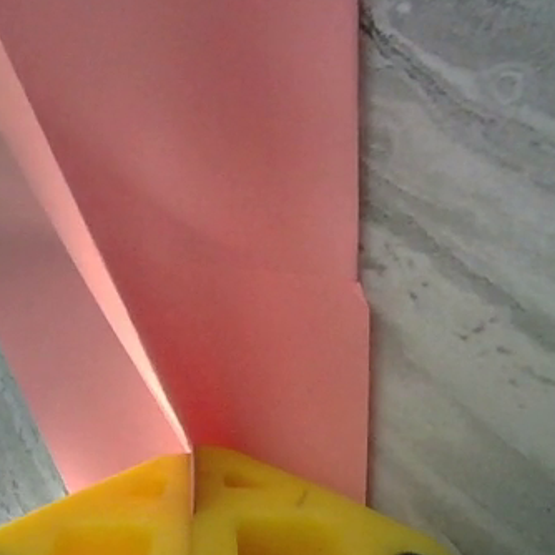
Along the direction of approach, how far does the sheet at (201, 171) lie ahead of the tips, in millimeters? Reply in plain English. Ignoring sideways offset, the sheet at (201, 171) is ahead of the fingertips along the gripper's pointing direction by 20 millimeters.
